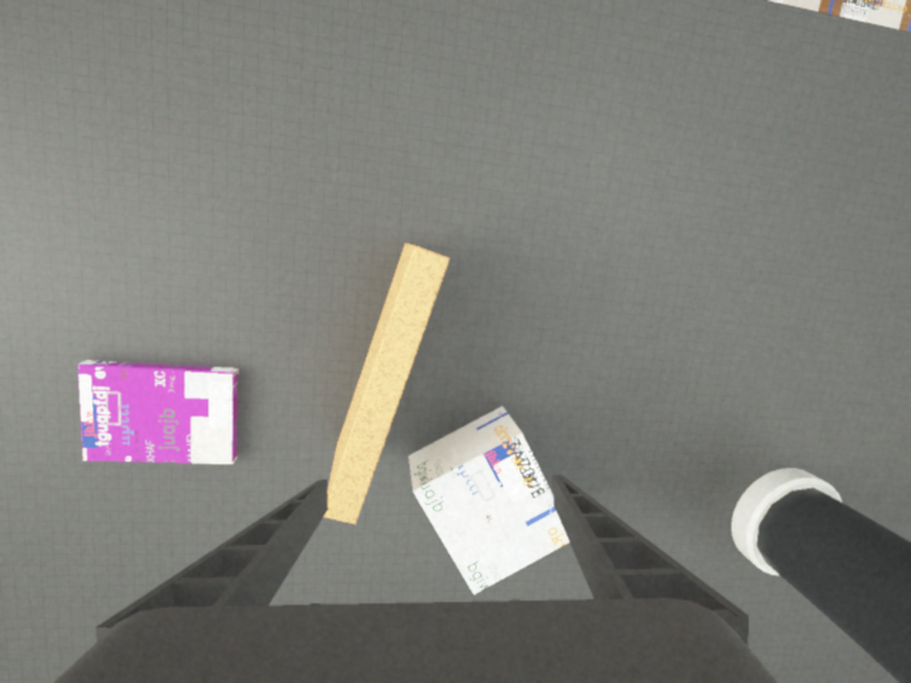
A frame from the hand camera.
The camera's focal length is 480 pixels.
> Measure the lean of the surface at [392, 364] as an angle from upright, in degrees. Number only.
90
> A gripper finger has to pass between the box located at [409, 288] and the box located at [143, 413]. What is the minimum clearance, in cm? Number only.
6.6
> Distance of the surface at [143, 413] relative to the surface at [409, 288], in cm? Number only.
20.3
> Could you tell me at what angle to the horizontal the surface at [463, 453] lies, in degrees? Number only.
90
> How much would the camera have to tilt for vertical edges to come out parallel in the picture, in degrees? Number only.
75
